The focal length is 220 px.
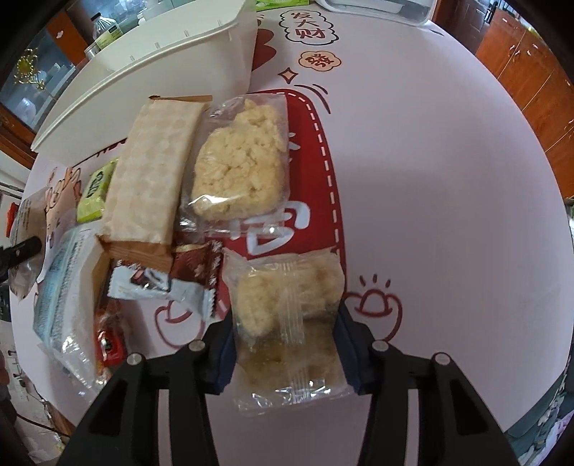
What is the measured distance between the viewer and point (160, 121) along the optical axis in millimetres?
119

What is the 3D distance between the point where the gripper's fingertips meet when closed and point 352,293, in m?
0.04

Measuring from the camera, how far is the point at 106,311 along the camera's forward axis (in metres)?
0.11

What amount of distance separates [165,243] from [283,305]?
7.9cm

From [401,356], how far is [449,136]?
20.8cm

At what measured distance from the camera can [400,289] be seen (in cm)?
12.9

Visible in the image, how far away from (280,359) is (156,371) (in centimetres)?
5.8

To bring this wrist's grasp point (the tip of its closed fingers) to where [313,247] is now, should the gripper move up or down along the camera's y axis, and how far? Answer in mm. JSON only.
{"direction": "up", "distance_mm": 36}

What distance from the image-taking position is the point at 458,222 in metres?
0.14

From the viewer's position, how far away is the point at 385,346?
7.2cm

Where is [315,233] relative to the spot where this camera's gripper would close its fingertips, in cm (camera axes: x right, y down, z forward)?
(1.7, -4.5, 1.2)

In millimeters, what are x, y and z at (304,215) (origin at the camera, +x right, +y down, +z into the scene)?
(11, -21, 144)

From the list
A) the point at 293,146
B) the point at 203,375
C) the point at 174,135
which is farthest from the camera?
the point at 293,146

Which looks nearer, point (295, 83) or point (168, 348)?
point (168, 348)

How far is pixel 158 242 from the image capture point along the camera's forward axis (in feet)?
0.38

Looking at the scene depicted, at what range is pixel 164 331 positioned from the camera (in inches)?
5.27

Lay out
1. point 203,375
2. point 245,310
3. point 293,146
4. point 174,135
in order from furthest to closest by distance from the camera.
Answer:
point 293,146, point 174,135, point 245,310, point 203,375

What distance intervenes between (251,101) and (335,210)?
103 mm

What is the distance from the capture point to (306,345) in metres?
0.10

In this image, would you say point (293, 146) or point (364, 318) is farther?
point (293, 146)

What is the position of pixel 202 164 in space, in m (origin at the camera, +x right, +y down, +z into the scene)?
(-0.054, -0.052, 0.124)

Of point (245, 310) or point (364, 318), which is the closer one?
point (245, 310)

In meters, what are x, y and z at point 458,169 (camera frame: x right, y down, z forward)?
(0.154, -0.069, 0.144)

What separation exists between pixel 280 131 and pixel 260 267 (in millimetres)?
89

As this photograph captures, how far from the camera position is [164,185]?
0.12m

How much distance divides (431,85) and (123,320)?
396 mm

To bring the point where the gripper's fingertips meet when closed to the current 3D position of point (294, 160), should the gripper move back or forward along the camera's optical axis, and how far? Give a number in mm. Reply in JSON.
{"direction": "forward", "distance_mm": 25}
